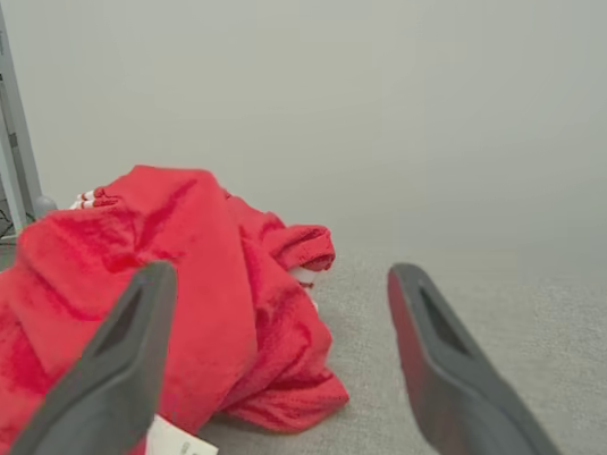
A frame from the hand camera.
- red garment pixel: [238, 303]
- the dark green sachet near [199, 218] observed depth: Dark green sachet not visible
